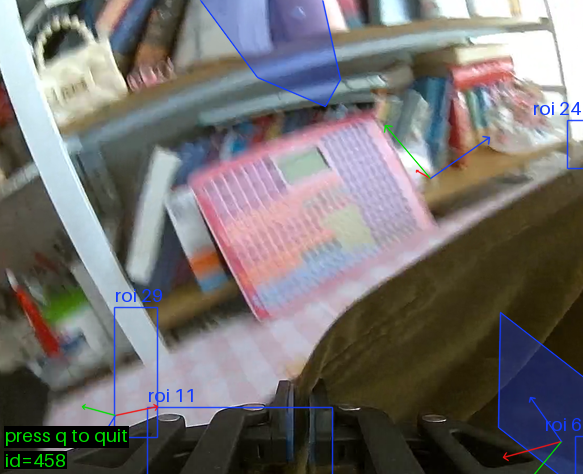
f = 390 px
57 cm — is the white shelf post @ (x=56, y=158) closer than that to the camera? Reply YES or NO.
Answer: YES
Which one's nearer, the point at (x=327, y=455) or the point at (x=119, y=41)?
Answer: point at (x=327, y=455)
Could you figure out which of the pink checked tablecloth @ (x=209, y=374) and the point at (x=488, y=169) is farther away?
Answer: point at (x=488, y=169)
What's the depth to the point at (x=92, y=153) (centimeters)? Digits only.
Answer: 66.2
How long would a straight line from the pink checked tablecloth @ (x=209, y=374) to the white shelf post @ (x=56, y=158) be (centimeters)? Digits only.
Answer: 31.8
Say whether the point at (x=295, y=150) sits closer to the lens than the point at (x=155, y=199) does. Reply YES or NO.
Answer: NO
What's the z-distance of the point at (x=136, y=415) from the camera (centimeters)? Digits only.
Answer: 39.8
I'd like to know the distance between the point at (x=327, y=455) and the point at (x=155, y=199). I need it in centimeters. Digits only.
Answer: 43.2
